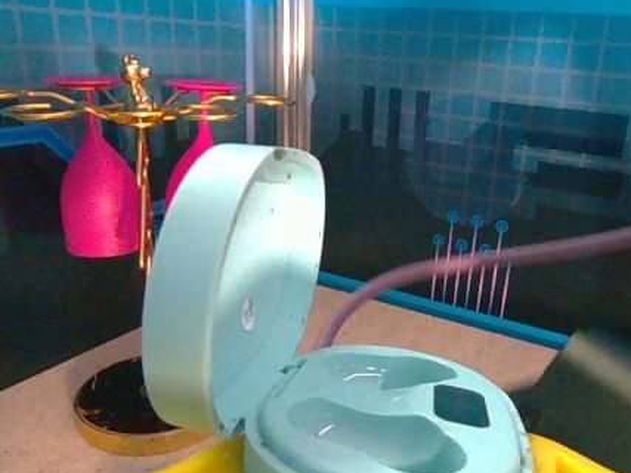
Work out how far point (532, 90) is from the camera's viewpoint. [m]
0.714 m

What is the distance between the camera and point (113, 108)? [m]
0.514 m

Estimate depth: point (164, 247). [m]
0.065 m

What's the distance to point (520, 374) from the camera position? [m]
0.648 m

If I'm looking through this camera, how far away is point (395, 416)? [m]
0.078 m

Looking at this photo, is point (237, 55) or point (113, 354) farther from where the picture was taken?
point (237, 55)

Estimate the real-world distance between point (113, 108) and point (237, 55). [m]
0.340 m

